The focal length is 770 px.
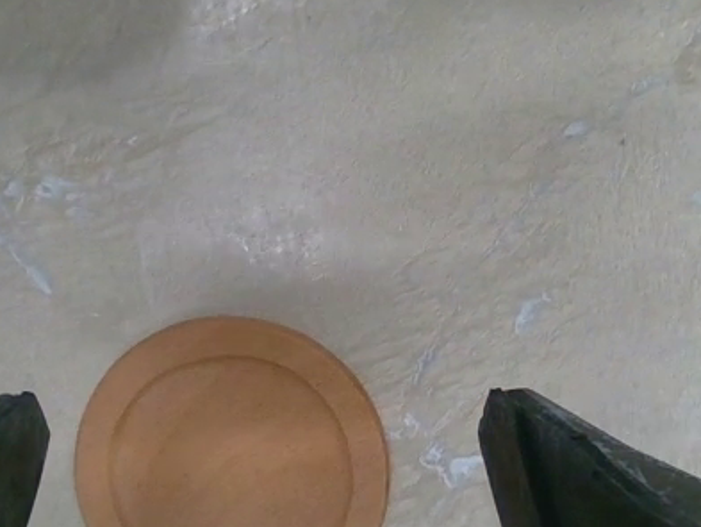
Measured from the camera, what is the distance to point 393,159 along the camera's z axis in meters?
0.216

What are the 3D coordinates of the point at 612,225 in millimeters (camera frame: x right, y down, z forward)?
(72, -10, 216)

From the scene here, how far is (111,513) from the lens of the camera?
8.54 inches

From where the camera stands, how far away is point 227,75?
0.215 meters

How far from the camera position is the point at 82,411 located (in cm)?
22.0

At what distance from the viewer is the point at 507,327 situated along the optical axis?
0.217 metres

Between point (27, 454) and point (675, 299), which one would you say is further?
point (675, 299)

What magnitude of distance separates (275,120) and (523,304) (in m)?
0.086

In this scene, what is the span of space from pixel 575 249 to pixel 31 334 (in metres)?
0.158

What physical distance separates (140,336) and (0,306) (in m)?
0.043

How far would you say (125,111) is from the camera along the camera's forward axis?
8.50 inches

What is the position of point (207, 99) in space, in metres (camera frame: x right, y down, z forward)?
(-0.041, -0.046, 0.215)

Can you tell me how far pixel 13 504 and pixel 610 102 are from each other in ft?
0.581

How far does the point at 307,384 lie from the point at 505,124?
9.0 centimetres

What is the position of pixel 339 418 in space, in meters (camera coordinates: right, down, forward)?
(-0.003, 0.043, 0.213)

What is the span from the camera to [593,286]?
0.216 meters

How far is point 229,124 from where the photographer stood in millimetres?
216

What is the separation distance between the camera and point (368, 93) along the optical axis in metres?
0.215

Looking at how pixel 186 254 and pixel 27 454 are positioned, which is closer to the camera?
pixel 27 454

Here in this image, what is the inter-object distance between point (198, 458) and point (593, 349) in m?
0.115
